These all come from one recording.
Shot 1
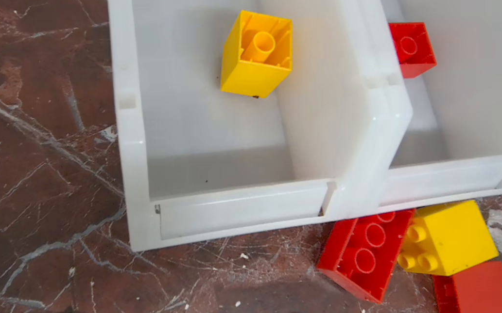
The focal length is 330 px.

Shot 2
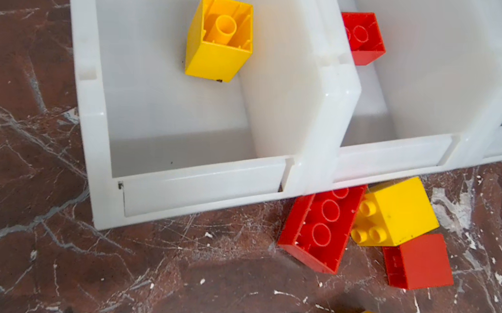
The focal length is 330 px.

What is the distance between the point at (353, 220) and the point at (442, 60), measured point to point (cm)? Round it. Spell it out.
twelve centimetres
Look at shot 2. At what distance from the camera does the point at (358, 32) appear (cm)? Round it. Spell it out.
twenty-seven centimetres
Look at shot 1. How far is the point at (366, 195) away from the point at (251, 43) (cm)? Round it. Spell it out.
ten centimetres
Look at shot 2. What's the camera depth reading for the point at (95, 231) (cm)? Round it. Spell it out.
eighteen centimetres
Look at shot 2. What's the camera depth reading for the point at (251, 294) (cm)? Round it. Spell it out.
twenty-one centimetres
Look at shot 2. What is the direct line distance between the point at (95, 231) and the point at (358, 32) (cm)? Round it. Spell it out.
twenty-three centimetres
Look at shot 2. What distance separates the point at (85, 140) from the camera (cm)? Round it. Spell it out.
twelve centimetres
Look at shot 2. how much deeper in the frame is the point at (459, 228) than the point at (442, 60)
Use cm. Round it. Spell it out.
five centimetres
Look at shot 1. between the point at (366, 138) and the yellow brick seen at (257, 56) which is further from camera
the yellow brick seen at (257, 56)
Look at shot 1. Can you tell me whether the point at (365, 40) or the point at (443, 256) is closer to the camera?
the point at (365, 40)
